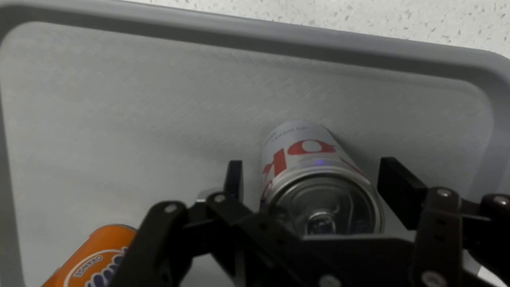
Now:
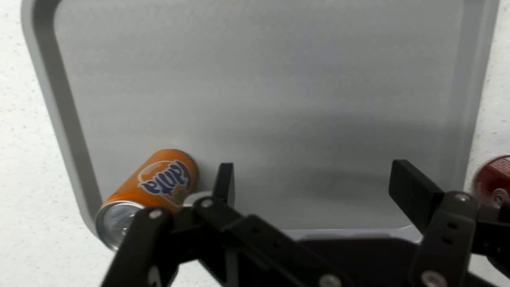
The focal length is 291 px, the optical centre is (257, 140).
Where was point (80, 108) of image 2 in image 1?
[14, 159]
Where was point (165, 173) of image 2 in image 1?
[105, 276]
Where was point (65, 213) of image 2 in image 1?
out of view
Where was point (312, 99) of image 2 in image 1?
hidden
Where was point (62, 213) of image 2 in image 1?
out of view
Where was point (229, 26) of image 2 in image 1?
[221, 100]
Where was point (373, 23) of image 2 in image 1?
[389, 130]
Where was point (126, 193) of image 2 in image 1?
out of view
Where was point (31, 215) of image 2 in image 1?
out of view
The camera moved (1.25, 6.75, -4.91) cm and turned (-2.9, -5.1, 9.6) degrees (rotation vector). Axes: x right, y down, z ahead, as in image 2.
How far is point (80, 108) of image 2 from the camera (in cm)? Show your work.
Match in image 1: (14, 159)
Lens distortion: small
Corrected for the turn = (14, 159) rotated by (2.9, 5.1, -9.6) degrees = (61, 179)
Shift in y = 179 − 108 = 71 px
Pixels from centre = 179 − 140 = 39 px
Depth = (focal length × move down − pixels from centre × move ahead) / shift = (291 × 6.75 − 39 × (-4.91)) / 71 = (1964.25 − (-191.49)) / 71 = 2155.74 / 71 = 30.4 cm
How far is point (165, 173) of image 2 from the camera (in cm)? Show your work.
Match in image 1: (105, 276)
Lens distortion: small
Corrected for the turn = (105, 276) rotated by (2.9, 5.1, -9.6) degrees = (161, 274)
Shift in y = 274 − 173 = 101 px
Pixels from centre = 274 − 140 = 134 px
Depth = (focal length × move down − pixels from centre × move ahead) / shift = (291 × 6.75 − 134 × (-4.91)) / 101 = (1964.25 − (-657.94)) / 101 = 2622.19 / 101 = 26.0 cm
